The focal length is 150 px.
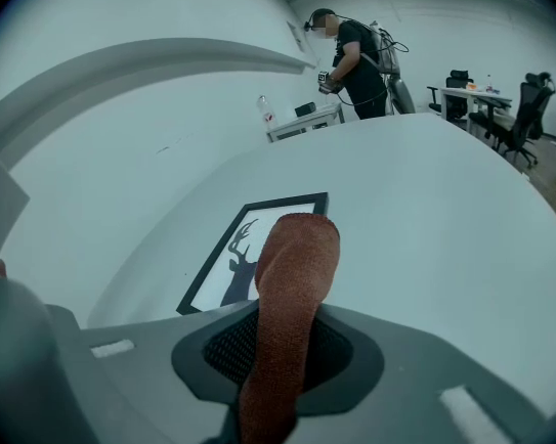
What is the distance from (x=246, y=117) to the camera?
3.343ft

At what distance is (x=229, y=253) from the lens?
200mm

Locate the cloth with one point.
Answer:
(287, 305)

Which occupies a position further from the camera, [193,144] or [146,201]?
[193,144]

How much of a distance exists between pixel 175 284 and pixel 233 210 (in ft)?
0.594

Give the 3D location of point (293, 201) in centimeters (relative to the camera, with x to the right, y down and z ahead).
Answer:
(2.3, -3.2, 23.1)

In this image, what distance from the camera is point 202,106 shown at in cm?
72.9

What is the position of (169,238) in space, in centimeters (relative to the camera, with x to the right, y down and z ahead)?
(-29.6, 4.4, 37.4)

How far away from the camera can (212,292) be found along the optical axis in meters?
0.161

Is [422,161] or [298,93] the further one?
[298,93]

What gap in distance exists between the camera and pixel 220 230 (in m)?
0.284

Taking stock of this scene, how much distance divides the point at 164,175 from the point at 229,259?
661 millimetres

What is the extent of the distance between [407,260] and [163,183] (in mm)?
821

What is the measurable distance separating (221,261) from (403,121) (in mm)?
686

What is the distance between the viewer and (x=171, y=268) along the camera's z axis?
0.865 feet

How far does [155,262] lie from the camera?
316mm

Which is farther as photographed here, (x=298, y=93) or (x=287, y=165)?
(x=298, y=93)

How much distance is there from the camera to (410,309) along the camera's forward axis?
88mm
